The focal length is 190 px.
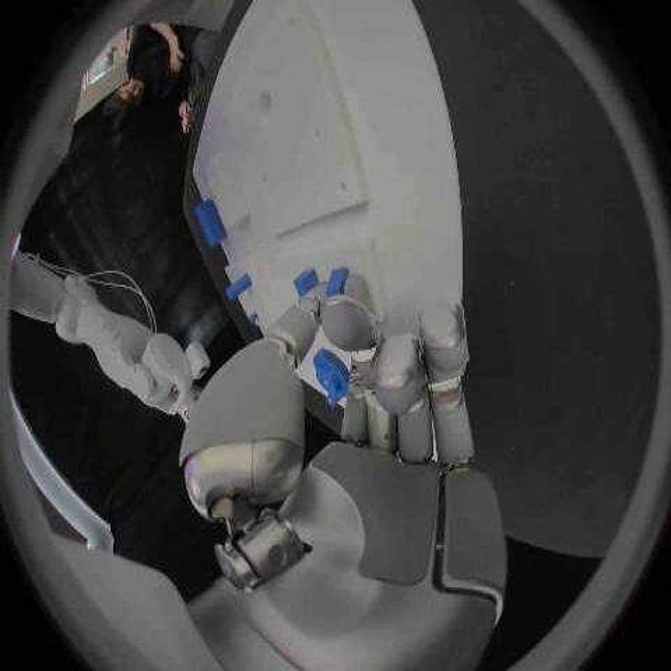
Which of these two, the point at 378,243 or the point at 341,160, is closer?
the point at 341,160

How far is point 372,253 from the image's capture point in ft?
0.37

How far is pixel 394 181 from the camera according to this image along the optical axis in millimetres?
85

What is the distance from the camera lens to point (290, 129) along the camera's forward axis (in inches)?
3.67

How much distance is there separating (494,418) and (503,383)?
3.6 centimetres

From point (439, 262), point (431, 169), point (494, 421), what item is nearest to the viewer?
point (431, 169)

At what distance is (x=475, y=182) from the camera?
0.210ft

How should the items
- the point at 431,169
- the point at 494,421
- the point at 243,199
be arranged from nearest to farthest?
the point at 431,169, the point at 494,421, the point at 243,199

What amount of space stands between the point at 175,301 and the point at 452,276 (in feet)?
3.71

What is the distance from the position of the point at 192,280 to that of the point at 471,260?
43.16 inches

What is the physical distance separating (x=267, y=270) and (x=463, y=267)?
0.650 feet

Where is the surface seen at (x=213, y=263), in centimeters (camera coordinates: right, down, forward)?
(-34.6, -16.0, 44.7)

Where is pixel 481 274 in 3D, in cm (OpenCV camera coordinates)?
(7.6, -2.6, 8.5)

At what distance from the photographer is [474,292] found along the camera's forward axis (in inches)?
3.62

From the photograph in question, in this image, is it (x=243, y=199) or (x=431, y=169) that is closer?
(x=431, y=169)

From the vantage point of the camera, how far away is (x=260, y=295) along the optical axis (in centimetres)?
26.2

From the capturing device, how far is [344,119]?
0.248 feet

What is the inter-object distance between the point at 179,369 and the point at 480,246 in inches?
15.83

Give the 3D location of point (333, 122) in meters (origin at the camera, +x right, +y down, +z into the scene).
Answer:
(-0.003, -0.090, 0.077)

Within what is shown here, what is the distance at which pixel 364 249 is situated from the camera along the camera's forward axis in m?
0.11

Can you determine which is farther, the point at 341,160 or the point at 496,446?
the point at 496,446

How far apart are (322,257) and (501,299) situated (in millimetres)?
120

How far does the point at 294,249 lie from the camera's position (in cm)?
15.9
